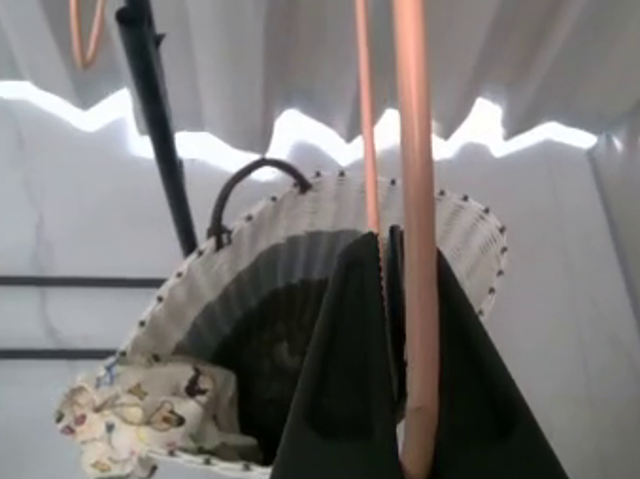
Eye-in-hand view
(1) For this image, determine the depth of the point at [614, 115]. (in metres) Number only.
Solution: 1.38
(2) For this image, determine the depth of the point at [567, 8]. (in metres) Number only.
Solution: 1.14
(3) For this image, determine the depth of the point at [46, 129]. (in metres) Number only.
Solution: 1.31
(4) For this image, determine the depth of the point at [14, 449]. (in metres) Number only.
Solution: 1.03
